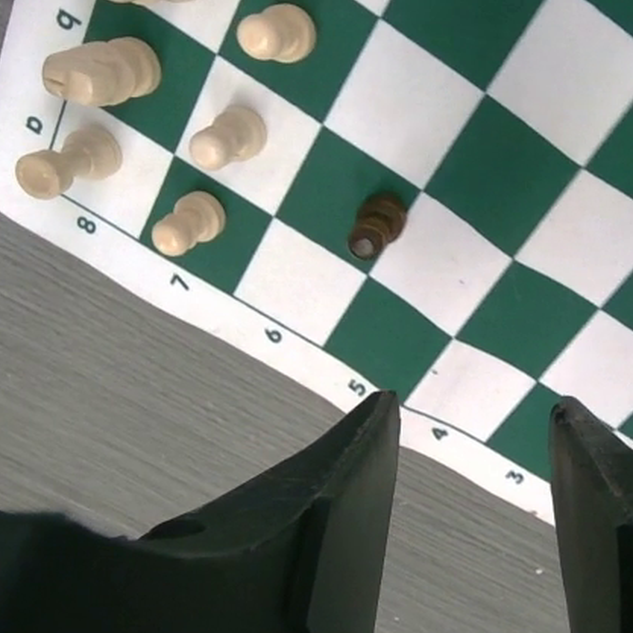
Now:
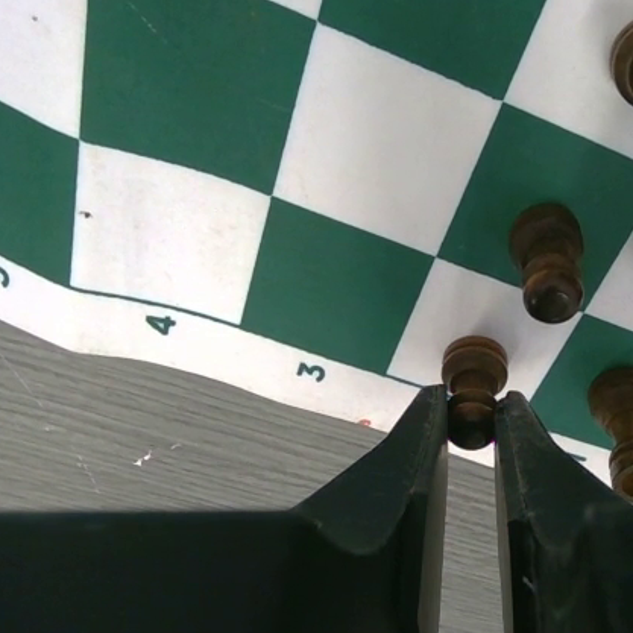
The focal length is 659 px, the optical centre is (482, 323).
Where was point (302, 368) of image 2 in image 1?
[510, 473]
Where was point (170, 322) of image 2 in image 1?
[445, 433]
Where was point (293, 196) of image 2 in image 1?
[549, 383]
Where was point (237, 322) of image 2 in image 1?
[484, 441]
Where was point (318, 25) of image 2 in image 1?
[601, 312]
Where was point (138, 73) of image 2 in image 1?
[500, 314]
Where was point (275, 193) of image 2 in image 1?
[540, 380]
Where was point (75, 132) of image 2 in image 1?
[453, 334]
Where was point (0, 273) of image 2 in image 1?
[360, 388]
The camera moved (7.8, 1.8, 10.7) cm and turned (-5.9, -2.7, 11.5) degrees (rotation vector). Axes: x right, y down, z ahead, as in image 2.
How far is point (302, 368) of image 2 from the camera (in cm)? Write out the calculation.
Same point in image 1: (510, 473)
Lens distortion: small
Corrected for the turn = (510, 473) rotated by (5.9, 2.7, -11.5) degrees = (563, 392)
Parallax in x = 563 - 302 = 261 px
Pixels from centre = 563 - 482 = 81 px
Depth = (focal length · move right - pixels from centre · move ahead) / parallax = (659 · 7.8 - 81 · 10.7) / 261 = (5140.2 - 866.7) / 261 = 4273.5 / 261 = 16.4 cm
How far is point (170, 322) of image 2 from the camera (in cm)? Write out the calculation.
Same point in image 1: (445, 433)
Lens distortion: small
Corrected for the turn = (445, 433) rotated by (5.9, 2.7, -11.5) degrees = (492, 367)
Parallax in x = 492 - 170 = 322 px
Pixels from centre = 492 - 482 = 10 px
Depth = (focal length · move right - pixels from centre · move ahead) / parallax = (659 · 7.8 - 10 · 10.7) / 322 = (5140.2 - 107) / 322 = 5033.2 / 322 = 15.6 cm
